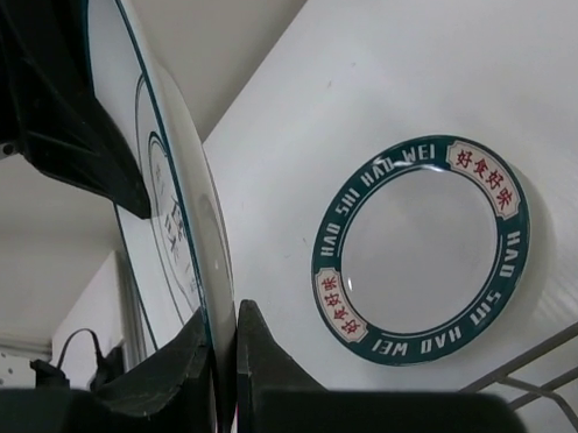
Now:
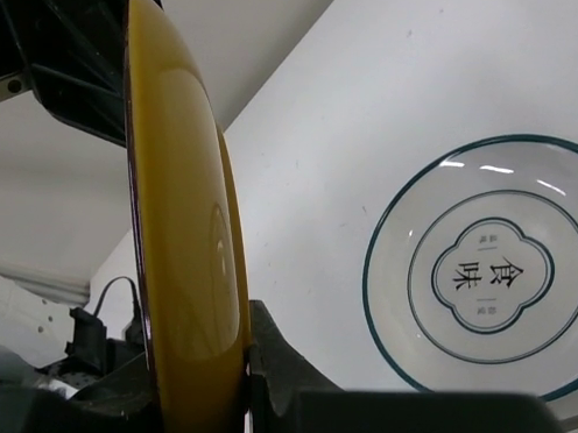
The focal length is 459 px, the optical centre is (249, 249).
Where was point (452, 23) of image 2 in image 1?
[364, 73]
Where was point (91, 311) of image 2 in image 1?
[54, 364]
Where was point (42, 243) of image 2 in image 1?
[0, 304]
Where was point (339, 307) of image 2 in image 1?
[290, 332]
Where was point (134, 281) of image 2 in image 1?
[96, 333]
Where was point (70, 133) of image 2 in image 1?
[25, 192]
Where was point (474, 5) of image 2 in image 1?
[379, 57]
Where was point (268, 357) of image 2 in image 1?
on the gripper
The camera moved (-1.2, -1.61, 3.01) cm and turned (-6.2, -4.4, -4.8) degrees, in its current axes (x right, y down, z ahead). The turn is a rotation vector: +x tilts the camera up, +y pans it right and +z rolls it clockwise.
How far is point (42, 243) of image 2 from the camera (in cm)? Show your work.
In image 1: (0, 304)
Lens distortion: small
Corrected for the turn = (0, 304) rotated by (6.2, 4.4, 4.8) degrees = (43, 234)
Parallax in y = 234 - 243 = -9 px, too small to triangulate
Depth by eye ≈ 84.6 cm
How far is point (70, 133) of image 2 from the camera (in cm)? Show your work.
In image 1: (25, 192)
Lens distortion: small
Corrected for the turn = (25, 192) rotated by (6.2, 4.4, 4.8) degrees = (70, 126)
Parallax in y = 126 - 133 = -7 px, too small to triangulate
Depth by eye ≈ 67.2 cm
